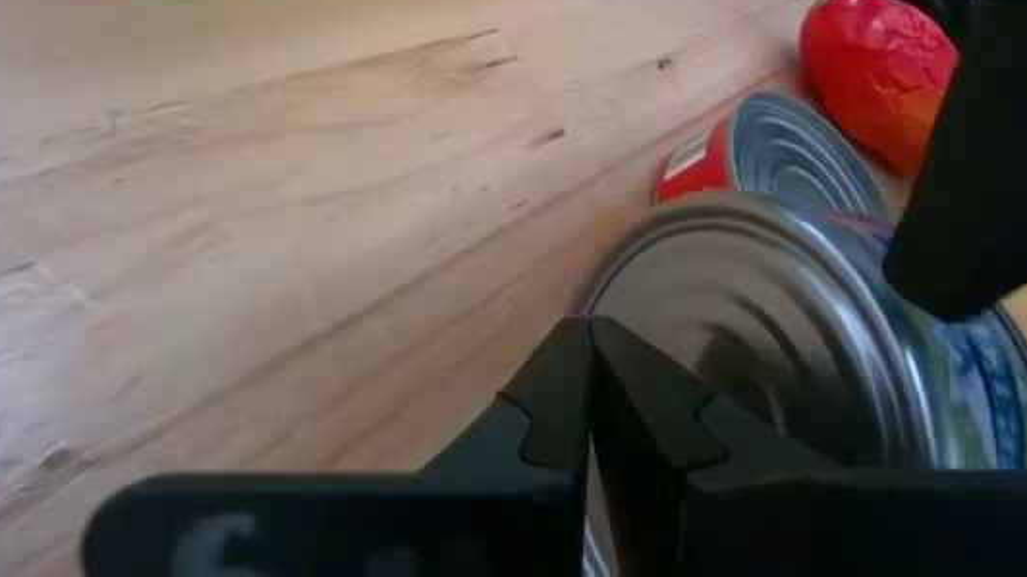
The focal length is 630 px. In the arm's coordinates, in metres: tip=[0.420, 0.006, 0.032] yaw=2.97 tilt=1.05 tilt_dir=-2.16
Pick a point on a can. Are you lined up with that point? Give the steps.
Can: at (805, 298)
Going straight down, the gripper lands at: (478, 401)
Error right in the picture ≈ 0.012 m
Error up in the picture ≈ -0.002 m
Picture right, in the arm's axes = (cos(yaw), sin(yaw)) = (cos(2.97), sin(2.97)) = (-0.985, 0.171)
Picture up, in the arm's axes = (-sin(yaw), cos(yaw)) = (-0.171, -0.985)
Move = error right · picture right + error up · picture up = 0.012 · (-0.985, 0.171) + (-0.002) · (-0.171, -0.985) = (-0.011, 0.004) m
New position = tip + move = (0.420, 0.006) + (-0.011, 0.004) = (0.409, 0.010) m
Distance to move = √((-0.011)² + 0.004²) = 0.012 m
Lined up (within 0.02 m)? 0.012 < 0.02, so yes
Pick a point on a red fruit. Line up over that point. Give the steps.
Red fruit: at (877, 54)
Going straight down, the gripper lands at: (478, 401)
Error right in the picture ≈ 0.162 m
Error up in the picture ≈ 0.169 m
Picture right, in the arm's axes = (cos(yaw), sin(yaw)) = (cos(2.97), sin(2.97)) = (-0.985, 0.171)
Picture up, in the arm's axes = (-sin(yaw), cos(yaw)) = (-0.171, -0.985)
Move = error right · picture right + error up · picture up = 0.162 · (-0.985, 0.171) + 0.169 · (-0.171, -0.985) = (-0.188, -0.139) m
New position = tip + move = (0.420, 0.006) + (-0.188, -0.139) = (0.232, -0.133) m
Distance to move = √((-0.188)² + (-0.139)²) = 0.234 m
Lined up before moving (within 0.02 m)? 0.234 ≥ 0.02, so no
